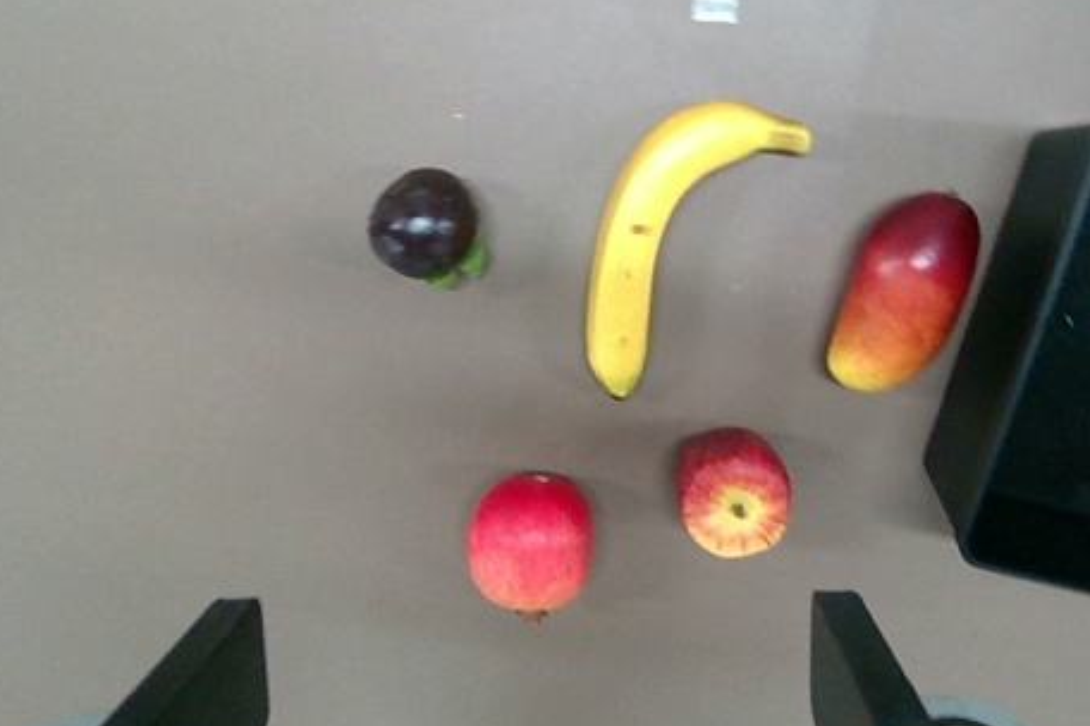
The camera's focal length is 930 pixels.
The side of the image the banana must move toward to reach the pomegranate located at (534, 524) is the left.
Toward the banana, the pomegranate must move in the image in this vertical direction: up.
